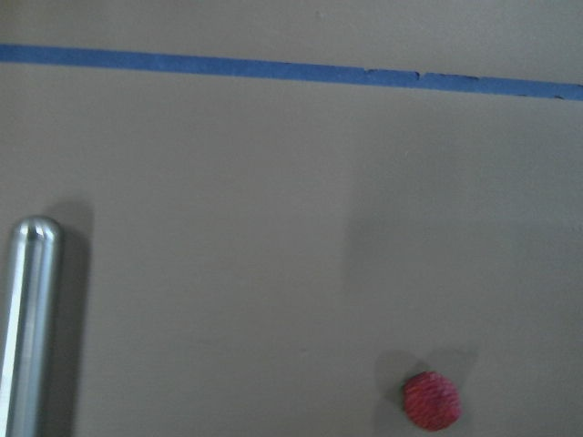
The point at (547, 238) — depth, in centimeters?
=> 25
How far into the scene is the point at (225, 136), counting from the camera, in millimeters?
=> 233
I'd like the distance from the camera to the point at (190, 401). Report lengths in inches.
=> 9
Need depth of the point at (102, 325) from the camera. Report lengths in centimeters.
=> 23
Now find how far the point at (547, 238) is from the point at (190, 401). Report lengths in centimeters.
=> 23
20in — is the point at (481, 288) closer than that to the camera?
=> Yep
